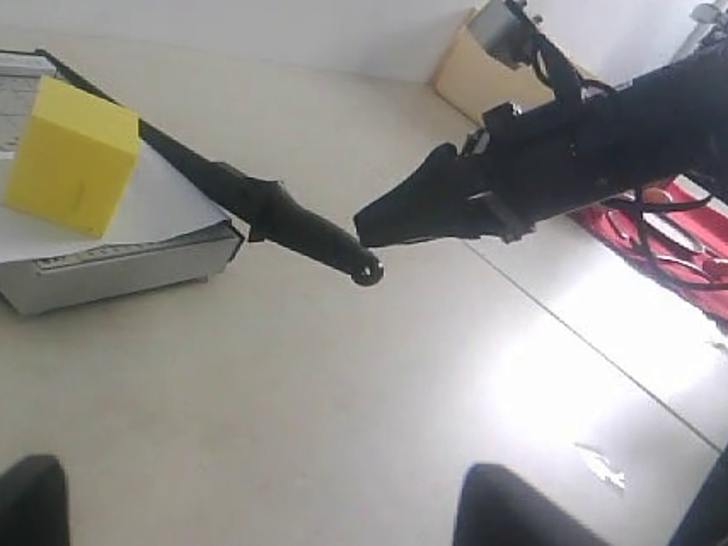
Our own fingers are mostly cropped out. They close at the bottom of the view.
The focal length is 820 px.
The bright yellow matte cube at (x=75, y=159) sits 0.372 meters from the gripper's fingertips.
